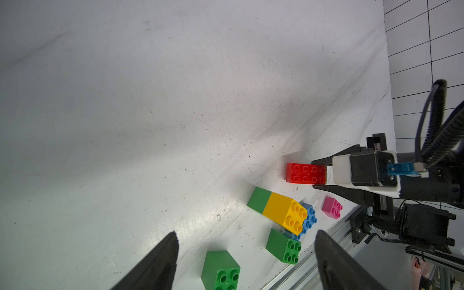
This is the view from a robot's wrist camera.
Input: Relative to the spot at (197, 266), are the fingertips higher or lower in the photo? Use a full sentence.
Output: In the photo, the fingertips appear higher than the spot at (197, 266).
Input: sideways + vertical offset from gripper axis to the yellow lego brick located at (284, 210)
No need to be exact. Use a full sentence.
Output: To center the yellow lego brick located at (284, 210) on the tool axis, the gripper moves 5 centimetres to the right and 6 centimetres down.
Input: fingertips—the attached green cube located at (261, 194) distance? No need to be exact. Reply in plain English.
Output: Distance from the fingertips to the attached green cube located at (261, 194): 14 centimetres.
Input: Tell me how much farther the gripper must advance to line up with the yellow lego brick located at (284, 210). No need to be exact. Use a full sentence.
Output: The gripper's remaining advance to be level with the yellow lego brick located at (284, 210) is 8 centimetres.
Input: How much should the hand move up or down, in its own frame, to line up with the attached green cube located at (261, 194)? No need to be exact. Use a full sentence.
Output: The up/down offset of the attached green cube located at (261, 194) from the tool axis, in the tool frame, is 8 centimetres down.
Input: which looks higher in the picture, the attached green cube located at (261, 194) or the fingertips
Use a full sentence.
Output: In the picture, the attached green cube located at (261, 194) appears higher than the fingertips.
